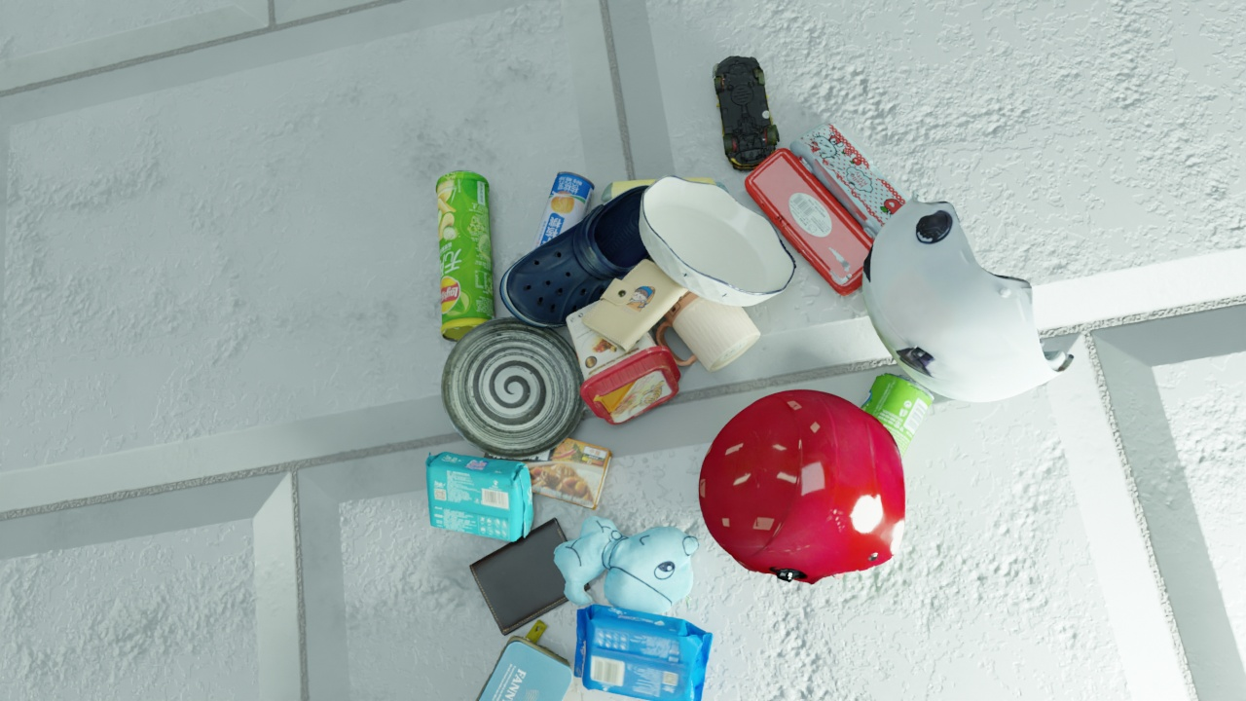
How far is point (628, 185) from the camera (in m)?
1.162
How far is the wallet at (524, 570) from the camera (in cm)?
108.1
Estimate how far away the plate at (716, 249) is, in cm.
106.9
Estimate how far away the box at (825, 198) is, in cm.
111.2
